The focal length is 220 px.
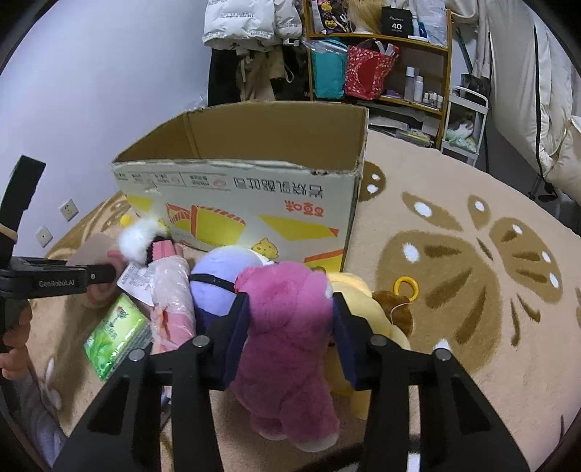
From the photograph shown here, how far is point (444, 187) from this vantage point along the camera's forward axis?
11.14 inches

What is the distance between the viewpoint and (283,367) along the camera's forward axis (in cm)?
9.4

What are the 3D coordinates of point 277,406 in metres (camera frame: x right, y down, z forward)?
(-0.006, 0.078, 0.085)

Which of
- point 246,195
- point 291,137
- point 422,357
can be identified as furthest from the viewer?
point 291,137

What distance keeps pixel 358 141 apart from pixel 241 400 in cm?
25.0

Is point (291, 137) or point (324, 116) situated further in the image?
point (291, 137)

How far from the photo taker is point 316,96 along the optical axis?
3.139 ft

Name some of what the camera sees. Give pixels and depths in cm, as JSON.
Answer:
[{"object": "tall box", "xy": [236, 203], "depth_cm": 15.1}]

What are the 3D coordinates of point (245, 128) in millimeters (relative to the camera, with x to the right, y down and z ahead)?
(-56, -140, 253)

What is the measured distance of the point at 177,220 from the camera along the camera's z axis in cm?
19.6

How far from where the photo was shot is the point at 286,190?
5.08 inches

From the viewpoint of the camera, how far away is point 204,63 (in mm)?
926

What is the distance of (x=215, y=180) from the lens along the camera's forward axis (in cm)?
13.9

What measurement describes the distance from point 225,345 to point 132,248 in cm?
17.2

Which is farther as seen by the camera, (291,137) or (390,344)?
(291,137)

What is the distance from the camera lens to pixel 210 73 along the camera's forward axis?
865mm

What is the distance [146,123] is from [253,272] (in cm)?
122.0

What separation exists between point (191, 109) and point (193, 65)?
0.928ft
